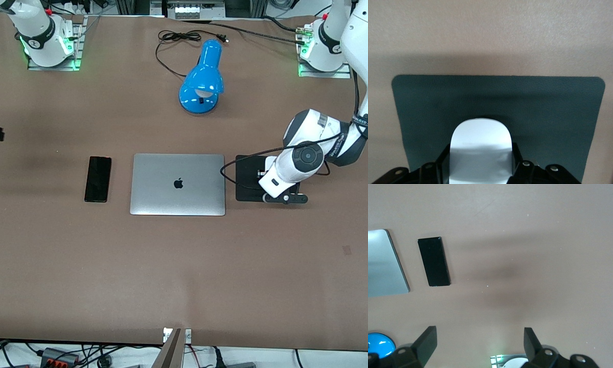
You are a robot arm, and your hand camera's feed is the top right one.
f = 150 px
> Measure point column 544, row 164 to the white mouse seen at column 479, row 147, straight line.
8.6 cm or so.
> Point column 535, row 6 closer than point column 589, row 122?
Yep
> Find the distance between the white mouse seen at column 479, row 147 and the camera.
Roughly 13.7 cm.
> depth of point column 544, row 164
Point column 544, row 164 sits about 17.1 cm away.
